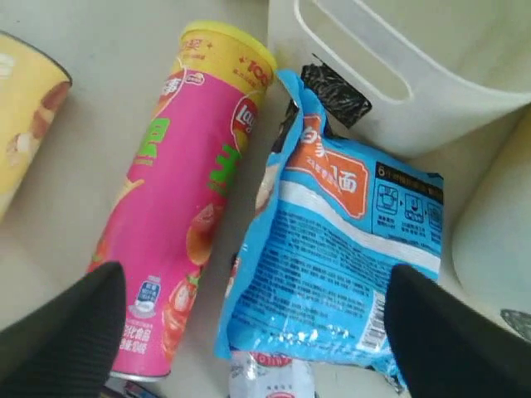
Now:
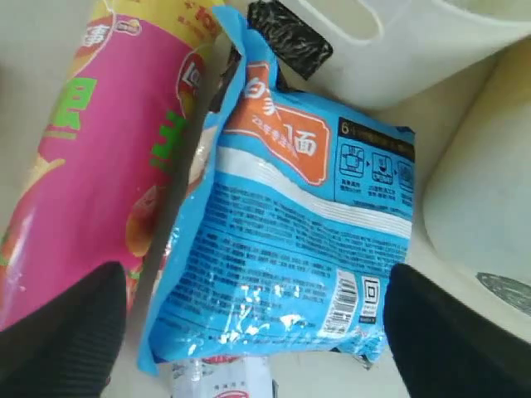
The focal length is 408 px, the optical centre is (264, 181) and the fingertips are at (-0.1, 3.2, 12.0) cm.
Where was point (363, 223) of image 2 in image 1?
[397, 254]
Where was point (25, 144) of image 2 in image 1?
[112, 167]
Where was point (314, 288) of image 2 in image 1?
[355, 304]
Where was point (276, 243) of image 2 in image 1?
[325, 262]
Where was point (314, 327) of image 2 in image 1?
[354, 339]
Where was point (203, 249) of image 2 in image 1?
[266, 262]
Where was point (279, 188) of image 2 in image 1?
[328, 217]
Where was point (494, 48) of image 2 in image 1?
[500, 113]
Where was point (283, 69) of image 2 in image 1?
[329, 119]
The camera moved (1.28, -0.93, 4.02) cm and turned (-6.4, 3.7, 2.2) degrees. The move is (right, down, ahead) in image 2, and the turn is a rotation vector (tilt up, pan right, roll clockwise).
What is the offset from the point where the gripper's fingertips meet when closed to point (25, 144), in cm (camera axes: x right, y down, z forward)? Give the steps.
Match in image 1: (112, 167)
Lens distortion: small
Corrected for the turn = (112, 167) rotated by (6.4, -3.7, -2.2) degrees = (78, 127)
Parallax in x = 78 - 25 = 53 px
Pixels from centre = 78 - 264 = -186 px
Depth = (focal length × move right - pixels from centre × move ahead) / parallax = (408 × 1.28 - (-186) × 4.02) / 53 = (522.24 - (-747.72)) / 53 = 1269.96 / 53 = 24.0 cm
Right of the camera ≈ -13.9 cm
Down from the camera ≈ -2.1 cm
From the fingertips = (right, down, depth) - fingertips = (-13.9, -2.1, 24.0) - (-0.1, 3.2, 12.0) = (-13.8, -5.3, 12.0) cm
Between the fingers? no
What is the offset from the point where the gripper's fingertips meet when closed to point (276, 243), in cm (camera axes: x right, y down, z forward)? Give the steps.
Match in image 1: (325, 262)
Lens distortion: small
Corrected for the turn = (325, 262) rotated by (6.4, -3.7, -2.2) degrees = (300, 213)
Parallax in y = 213 - 243 = -30 px
Pixels from centre = 213 - 181 = 32 px
Depth = (focal length × move down - pixels from centre × move ahead) / parallax = (408 × (-0.93) - 32 × 4.02) / (-30) = (-379.44 - 128.64) / (-30) = -508.08 / (-30) = 16.9 cm
Right of the camera = (x - centre x) × depth / focal length = (276 - 264) × 16.9 / 408 = 0.5 cm
Down from the camera = (y - centre y) × depth / focal length = (243 - 181) × 16.9 / 408 = 2.6 cm
From the fingertips = (right, down, depth) - fingertips = (0.5, 2.6, 16.9) - (-0.1, 3.2, 12.0) = (0.6, -0.6, 4.9) cm
Between the fingers? no
